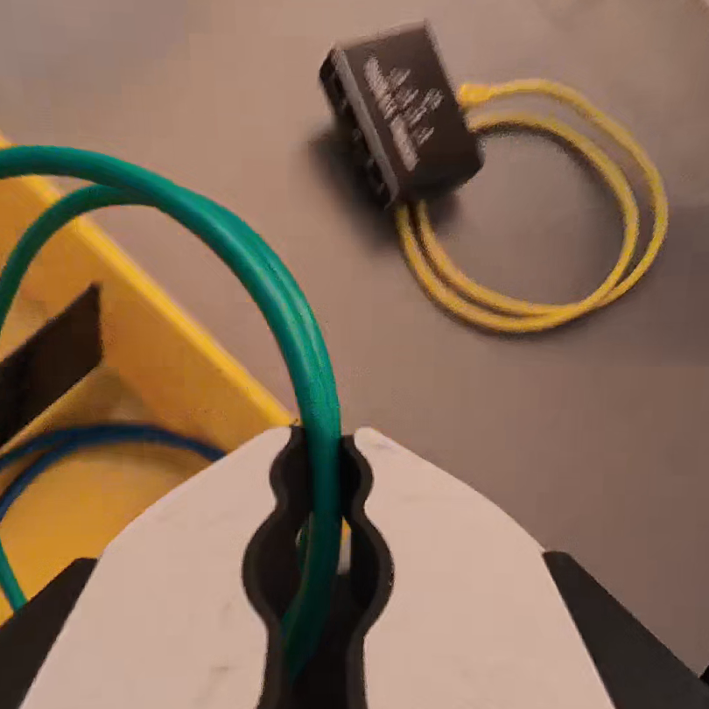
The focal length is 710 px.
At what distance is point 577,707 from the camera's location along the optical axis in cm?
6.9

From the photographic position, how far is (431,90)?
1.390 ft

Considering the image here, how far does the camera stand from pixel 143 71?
0.434m

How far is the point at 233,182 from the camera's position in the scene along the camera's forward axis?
16.61 inches

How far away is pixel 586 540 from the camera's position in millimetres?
390

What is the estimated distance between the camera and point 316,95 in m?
0.455

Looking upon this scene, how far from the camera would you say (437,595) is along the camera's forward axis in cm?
8.4

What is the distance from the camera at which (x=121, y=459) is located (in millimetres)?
348

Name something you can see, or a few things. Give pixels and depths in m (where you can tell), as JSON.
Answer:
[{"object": "small black switch", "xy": [400, 114], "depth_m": 0.413}, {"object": "coiled green ethernet cord", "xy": [80, 164]}, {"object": "blue cord", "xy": [45, 450]}, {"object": "yellow cord", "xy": [631, 229]}]
